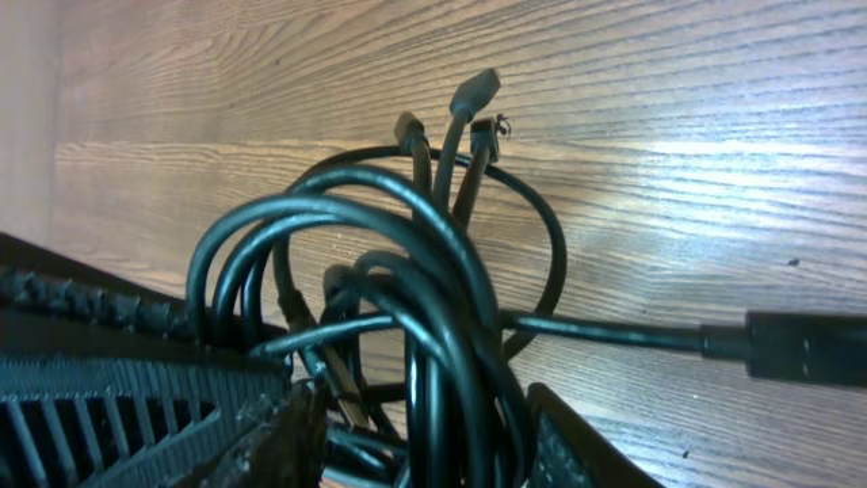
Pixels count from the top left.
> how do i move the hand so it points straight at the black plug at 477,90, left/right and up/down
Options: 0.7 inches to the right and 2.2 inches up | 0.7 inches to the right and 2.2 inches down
0.7 inches to the right and 2.2 inches up
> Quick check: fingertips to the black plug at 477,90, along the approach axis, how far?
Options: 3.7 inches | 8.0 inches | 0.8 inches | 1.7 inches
3.7 inches
